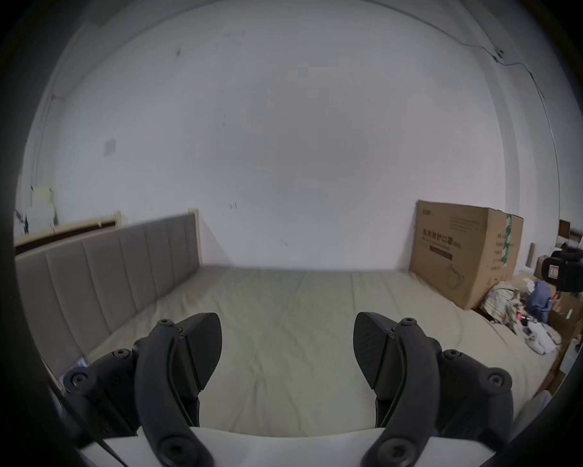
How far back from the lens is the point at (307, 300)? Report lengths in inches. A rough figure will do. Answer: 31 in.
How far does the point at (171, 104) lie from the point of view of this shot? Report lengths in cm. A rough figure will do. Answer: 98 cm.
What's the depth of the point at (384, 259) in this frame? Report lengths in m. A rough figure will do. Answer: 1.17 m.
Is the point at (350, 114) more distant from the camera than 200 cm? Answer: No.
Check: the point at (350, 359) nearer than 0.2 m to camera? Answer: No.
